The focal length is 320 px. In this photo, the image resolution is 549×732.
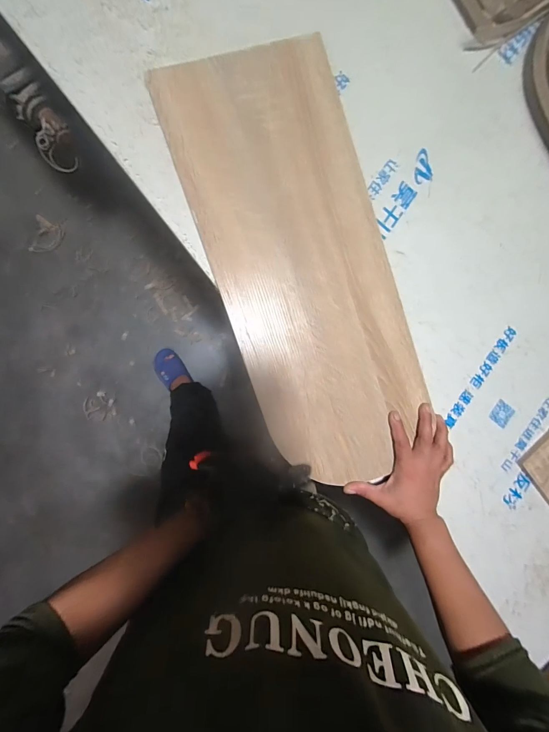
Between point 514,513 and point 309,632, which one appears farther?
point 514,513

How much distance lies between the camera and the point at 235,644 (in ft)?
0.63

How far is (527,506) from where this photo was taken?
0.51 meters

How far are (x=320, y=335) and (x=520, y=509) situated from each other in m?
0.43

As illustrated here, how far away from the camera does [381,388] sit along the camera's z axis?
0.45m

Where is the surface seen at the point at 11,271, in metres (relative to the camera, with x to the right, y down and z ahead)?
(-0.921, -0.329, 1.113)

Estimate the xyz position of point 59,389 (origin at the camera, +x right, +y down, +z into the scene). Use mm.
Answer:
(-768, 84, 1137)

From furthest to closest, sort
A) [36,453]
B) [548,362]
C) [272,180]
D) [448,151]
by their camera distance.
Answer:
[36,453]
[548,362]
[448,151]
[272,180]

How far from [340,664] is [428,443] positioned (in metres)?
0.32

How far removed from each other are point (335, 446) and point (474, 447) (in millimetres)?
226

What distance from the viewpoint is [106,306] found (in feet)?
3.81

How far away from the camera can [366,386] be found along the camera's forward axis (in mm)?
446

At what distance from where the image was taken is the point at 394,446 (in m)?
0.45

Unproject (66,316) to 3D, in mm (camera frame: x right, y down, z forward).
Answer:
(-747, -176, 1144)

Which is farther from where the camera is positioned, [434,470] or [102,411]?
[102,411]

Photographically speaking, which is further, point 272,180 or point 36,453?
point 36,453

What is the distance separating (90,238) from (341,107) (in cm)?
104.0

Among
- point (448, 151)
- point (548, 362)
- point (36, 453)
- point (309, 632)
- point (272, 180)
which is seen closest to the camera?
point (309, 632)

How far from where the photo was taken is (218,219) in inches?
16.19

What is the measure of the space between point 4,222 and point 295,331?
1237 mm

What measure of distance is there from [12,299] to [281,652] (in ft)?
4.50

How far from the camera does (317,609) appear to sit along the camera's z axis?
22.4 cm

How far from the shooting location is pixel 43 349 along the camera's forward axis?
113.0 cm
